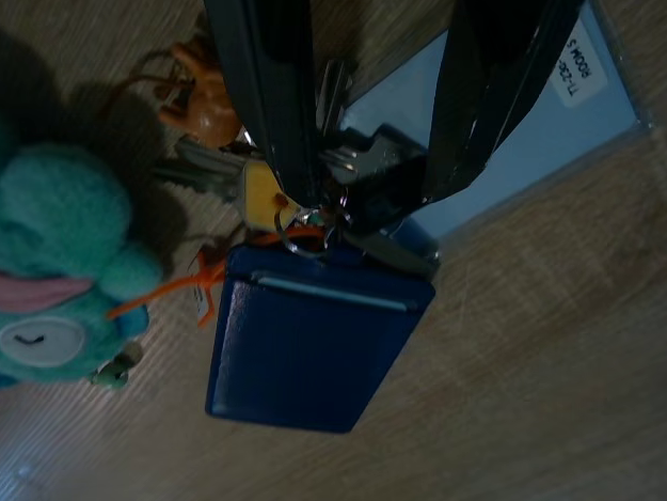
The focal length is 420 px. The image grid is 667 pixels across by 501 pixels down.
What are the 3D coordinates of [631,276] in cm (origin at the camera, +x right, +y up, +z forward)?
(10.0, -0.9, 14.0)

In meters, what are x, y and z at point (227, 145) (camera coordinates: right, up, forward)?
(-0.031, 0.030, 0.123)

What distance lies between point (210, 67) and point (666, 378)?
19.7 centimetres

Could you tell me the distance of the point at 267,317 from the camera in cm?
14.6

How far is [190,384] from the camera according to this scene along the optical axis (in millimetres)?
192

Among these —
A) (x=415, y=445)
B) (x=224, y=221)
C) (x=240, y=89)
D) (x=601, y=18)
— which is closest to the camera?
(x=240, y=89)

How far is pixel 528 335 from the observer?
0.16m

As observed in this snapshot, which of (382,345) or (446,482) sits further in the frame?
(446,482)

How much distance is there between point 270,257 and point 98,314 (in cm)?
6.0

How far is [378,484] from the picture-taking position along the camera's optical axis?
0.22 metres

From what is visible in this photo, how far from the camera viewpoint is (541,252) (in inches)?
5.46

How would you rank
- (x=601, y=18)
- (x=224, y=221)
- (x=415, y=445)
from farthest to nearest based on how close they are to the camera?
1. (x=415, y=445)
2. (x=224, y=221)
3. (x=601, y=18)

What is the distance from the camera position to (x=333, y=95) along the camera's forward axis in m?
0.12

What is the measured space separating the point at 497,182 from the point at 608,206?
0.116 feet

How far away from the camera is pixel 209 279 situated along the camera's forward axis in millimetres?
143

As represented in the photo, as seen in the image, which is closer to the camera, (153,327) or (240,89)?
(240,89)

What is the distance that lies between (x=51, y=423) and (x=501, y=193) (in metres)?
0.24

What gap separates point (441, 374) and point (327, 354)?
2.01 inches

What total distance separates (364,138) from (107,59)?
76 mm

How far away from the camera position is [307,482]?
0.23 metres

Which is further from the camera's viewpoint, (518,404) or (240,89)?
(518,404)

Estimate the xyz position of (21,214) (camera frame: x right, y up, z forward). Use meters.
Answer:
(-0.082, 0.010, 0.109)

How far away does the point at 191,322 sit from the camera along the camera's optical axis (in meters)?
0.17
